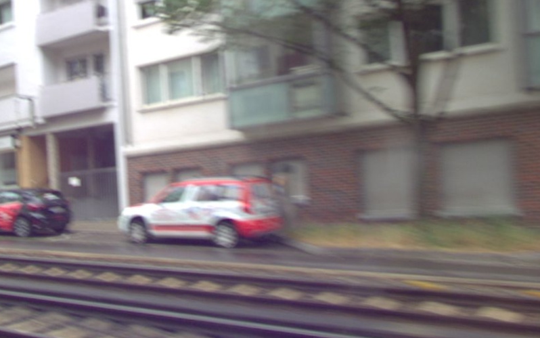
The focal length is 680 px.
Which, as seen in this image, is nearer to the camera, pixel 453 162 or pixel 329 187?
pixel 453 162

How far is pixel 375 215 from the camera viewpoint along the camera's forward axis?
19.2 meters

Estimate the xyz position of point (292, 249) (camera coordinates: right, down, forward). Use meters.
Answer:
(0.47, 1.78, 15.79)

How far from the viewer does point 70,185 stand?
24.4 metres

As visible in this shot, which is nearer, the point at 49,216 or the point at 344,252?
the point at 344,252

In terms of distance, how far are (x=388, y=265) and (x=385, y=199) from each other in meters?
5.47

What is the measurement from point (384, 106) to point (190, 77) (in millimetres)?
6559

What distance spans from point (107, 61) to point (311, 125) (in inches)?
354

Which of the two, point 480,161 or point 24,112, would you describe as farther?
point 24,112

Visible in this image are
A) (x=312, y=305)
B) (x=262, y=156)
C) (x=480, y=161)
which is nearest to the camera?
(x=312, y=305)

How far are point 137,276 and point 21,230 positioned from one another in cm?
948

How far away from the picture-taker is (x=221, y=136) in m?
21.2

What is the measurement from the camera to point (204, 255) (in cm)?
1587

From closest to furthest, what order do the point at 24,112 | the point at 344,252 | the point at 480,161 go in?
the point at 344,252, the point at 480,161, the point at 24,112

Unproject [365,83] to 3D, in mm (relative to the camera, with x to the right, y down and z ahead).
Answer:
(2428, -2200, 19093)

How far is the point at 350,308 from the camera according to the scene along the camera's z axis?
29.6 ft

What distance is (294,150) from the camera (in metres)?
20.1

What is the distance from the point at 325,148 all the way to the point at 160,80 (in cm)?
657

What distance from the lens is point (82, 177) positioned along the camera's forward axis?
79.3 feet

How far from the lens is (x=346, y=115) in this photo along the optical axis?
19309 mm

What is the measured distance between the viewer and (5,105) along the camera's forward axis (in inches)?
1003

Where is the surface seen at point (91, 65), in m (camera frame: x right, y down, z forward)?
(-6.68, -3.85, 24.95)

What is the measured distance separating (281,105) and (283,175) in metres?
2.13
